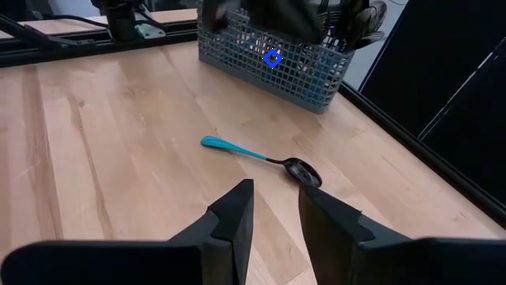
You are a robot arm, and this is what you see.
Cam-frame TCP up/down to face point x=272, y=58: Up
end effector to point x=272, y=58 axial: 415 millimeters
